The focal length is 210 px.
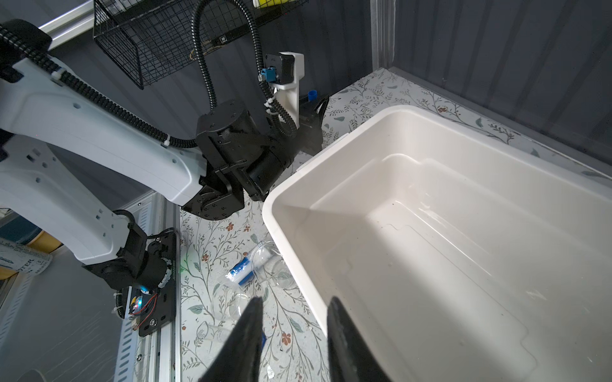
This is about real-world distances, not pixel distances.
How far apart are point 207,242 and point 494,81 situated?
2.246ft

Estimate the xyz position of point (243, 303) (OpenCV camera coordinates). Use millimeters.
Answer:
(-91, 194, 376)

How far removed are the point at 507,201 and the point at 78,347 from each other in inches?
29.20

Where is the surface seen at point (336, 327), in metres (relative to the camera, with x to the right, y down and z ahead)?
(0.014, 0.046, 0.075)

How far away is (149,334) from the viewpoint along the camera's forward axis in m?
0.395

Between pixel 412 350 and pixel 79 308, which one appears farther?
pixel 79 308

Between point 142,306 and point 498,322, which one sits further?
point 142,306

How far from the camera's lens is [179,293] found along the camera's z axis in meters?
0.429

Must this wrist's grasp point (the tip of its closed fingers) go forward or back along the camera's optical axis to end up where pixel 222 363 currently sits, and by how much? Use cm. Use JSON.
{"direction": "back", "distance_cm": 3.4}

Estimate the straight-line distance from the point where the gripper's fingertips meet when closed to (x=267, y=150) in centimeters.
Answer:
23.5

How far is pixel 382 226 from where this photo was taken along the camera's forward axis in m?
0.374

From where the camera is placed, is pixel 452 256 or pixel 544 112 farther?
pixel 544 112

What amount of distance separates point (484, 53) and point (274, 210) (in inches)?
20.44

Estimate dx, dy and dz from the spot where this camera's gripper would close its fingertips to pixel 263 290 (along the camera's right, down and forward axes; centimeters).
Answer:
(-5.5, 12.2, 28.5)

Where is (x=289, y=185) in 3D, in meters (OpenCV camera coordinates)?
(-0.008, 0.000, 0.266)

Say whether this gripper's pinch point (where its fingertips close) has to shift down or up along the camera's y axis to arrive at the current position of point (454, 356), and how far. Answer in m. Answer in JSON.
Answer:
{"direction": "down", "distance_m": 0.140}

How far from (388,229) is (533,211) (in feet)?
0.596

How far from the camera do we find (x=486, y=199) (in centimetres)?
24.2

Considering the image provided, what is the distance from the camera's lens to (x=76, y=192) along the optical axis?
0.285 meters

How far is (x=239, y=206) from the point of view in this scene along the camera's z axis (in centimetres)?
31.3

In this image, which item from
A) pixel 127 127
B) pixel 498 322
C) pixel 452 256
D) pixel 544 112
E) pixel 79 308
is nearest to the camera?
pixel 127 127

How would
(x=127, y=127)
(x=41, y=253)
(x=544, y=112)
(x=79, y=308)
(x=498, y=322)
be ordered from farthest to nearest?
(x=41, y=253), (x=79, y=308), (x=544, y=112), (x=498, y=322), (x=127, y=127)

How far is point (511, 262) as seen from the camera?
0.835 ft

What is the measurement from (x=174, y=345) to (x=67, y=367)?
0.781 ft

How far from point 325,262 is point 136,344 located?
373 mm

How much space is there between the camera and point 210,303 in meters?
0.396

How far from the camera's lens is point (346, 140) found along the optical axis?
0.281 meters
